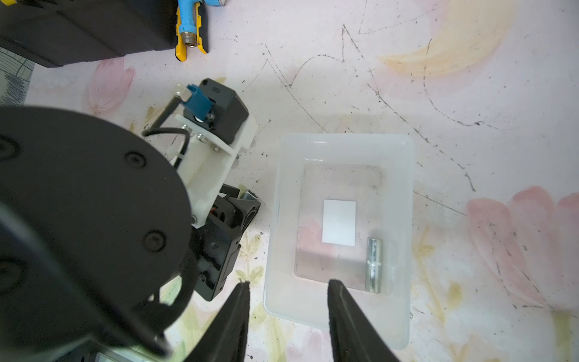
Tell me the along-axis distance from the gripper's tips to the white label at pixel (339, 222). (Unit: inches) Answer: 4.8 inches
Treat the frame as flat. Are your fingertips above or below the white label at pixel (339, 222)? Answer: Below
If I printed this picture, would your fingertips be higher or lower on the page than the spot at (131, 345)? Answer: Higher
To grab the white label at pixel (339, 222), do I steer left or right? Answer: Right
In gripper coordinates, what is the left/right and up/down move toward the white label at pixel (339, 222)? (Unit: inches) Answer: 2.3 inches right / 2.3 inches down
